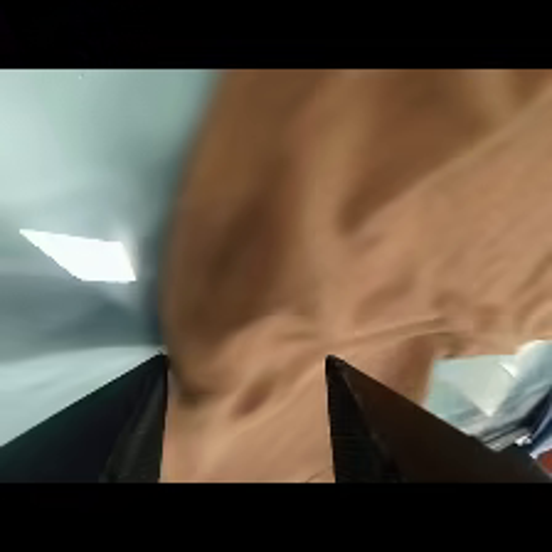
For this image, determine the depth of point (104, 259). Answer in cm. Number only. 14.3
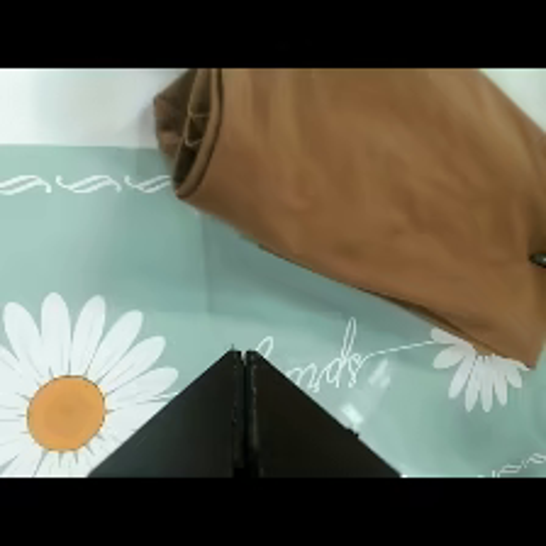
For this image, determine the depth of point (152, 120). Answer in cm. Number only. 30.9
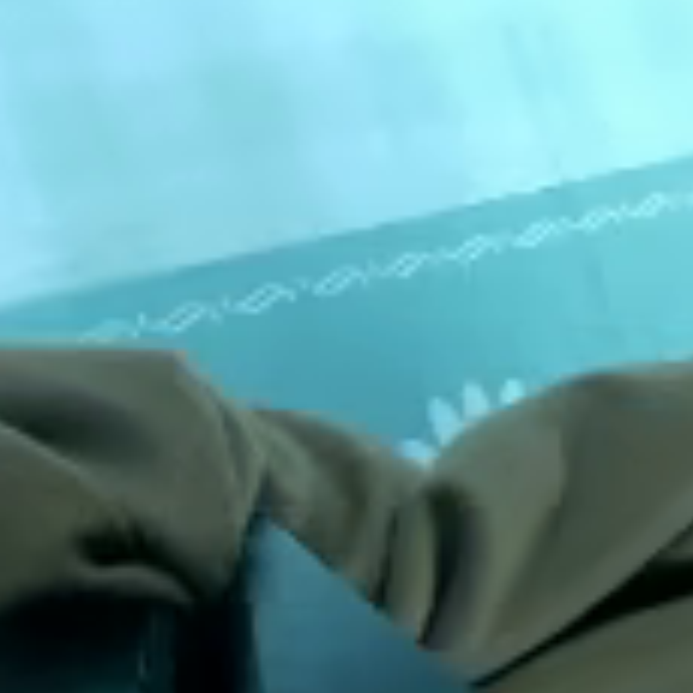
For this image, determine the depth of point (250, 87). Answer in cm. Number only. 57.2
